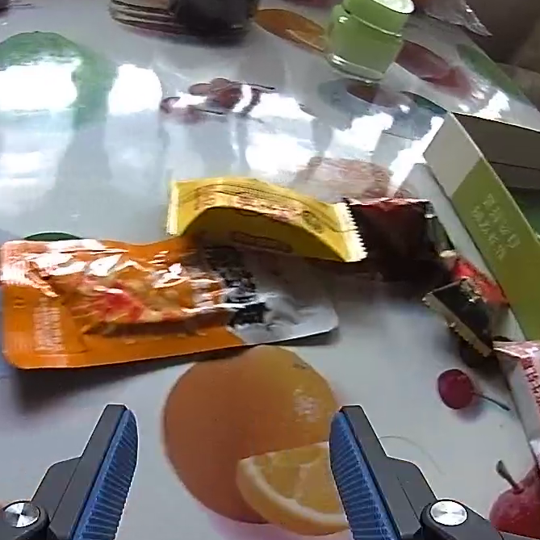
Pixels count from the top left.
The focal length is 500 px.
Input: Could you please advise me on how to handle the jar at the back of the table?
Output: Please grip it gently around its sides and keep it upright, as it may be breakable.
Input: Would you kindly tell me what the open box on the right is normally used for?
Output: It is normally used for holding or packaging items.
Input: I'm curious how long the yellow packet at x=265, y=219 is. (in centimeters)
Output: 8.0 centimetres
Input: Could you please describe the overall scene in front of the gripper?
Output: The gripper is above a shiny tabletop covered with printed pictures of fruit. Several colourful wrapped packets lie in the middle, with an open box at the right edge. A small jar and some other items sit towards the back.
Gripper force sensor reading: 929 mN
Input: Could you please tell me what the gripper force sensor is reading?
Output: It reads 929 mN.
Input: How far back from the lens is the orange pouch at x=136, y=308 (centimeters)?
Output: 16.9 centimetres
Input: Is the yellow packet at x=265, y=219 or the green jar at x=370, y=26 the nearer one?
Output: the yellow packet
